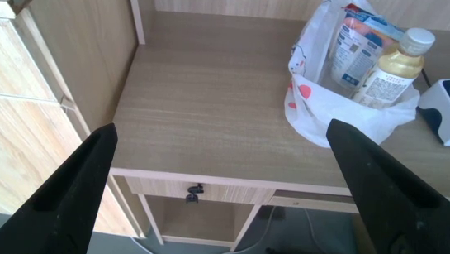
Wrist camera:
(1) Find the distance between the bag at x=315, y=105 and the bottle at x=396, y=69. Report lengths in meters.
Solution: 0.12 m.
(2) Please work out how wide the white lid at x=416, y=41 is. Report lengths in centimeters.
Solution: 4 cm.
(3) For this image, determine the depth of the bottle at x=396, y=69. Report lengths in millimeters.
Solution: 414 mm.
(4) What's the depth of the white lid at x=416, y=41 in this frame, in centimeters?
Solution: 38 cm.
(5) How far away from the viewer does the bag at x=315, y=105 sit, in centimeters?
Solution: 46 cm.
